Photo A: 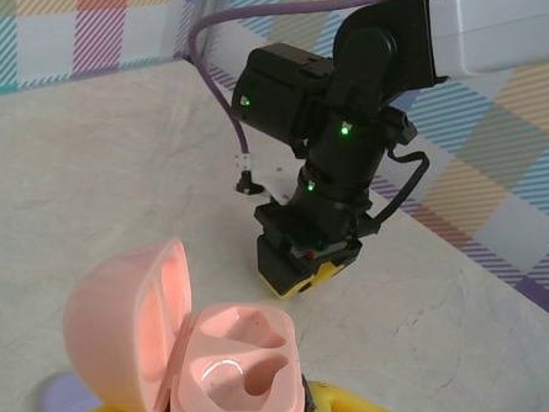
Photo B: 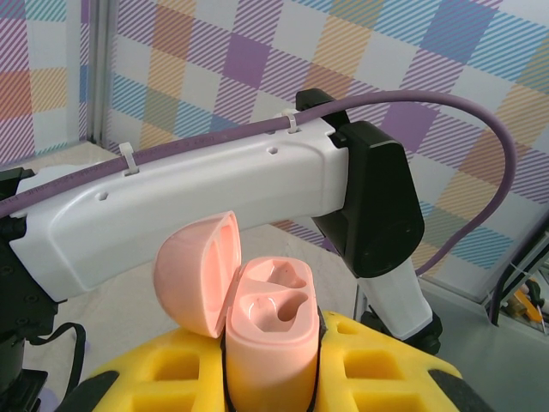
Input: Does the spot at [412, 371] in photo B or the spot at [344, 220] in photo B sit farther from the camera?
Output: The spot at [344, 220] in photo B
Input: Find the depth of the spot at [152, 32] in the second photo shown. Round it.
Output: 29 in
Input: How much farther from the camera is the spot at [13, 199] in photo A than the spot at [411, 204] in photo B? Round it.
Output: 9 in
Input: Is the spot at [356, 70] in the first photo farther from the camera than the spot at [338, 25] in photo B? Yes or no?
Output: No
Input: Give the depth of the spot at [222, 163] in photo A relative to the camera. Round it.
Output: 25 in
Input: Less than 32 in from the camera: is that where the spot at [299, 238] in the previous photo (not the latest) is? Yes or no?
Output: Yes
